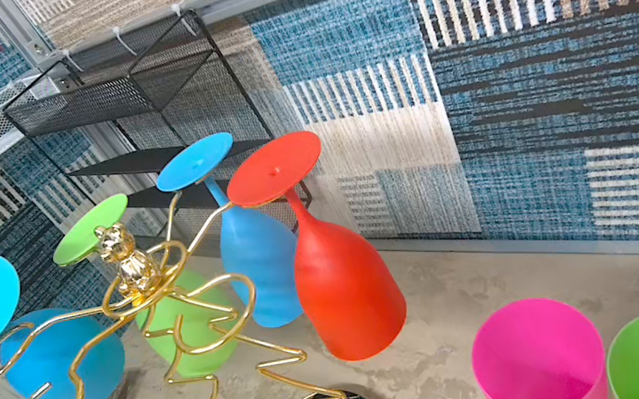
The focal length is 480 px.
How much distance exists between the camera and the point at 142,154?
2.635 ft

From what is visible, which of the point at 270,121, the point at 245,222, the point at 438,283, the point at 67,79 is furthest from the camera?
the point at 67,79

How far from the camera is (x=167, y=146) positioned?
2.876 ft

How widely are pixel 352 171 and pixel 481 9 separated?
0.29 meters

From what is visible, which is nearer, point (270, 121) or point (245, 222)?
point (245, 222)

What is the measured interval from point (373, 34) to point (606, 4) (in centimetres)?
23.2

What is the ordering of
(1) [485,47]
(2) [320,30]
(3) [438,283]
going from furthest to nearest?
(3) [438,283] > (2) [320,30] > (1) [485,47]

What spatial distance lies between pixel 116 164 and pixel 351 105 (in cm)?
39.1

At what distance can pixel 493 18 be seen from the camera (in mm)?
477

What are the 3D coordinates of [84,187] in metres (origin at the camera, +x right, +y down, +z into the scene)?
(-0.423, -0.019, 0.899)

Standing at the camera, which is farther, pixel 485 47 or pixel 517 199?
pixel 517 199

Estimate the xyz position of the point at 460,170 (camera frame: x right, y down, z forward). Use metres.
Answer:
(0.182, -0.034, 0.614)

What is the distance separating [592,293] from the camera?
50.4 cm

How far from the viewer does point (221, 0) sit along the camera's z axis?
0.56 m

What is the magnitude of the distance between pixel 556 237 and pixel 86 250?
53.3 cm

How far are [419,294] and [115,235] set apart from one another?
0.40m

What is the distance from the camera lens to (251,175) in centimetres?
35.7

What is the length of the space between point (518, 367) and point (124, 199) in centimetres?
34.9

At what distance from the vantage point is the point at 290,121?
2.298 ft

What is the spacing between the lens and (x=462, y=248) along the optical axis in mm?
646

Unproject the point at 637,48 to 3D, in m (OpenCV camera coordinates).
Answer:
(0.293, -0.130, 0.433)

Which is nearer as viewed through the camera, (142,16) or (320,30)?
(320,30)

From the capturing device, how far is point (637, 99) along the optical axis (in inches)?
18.15
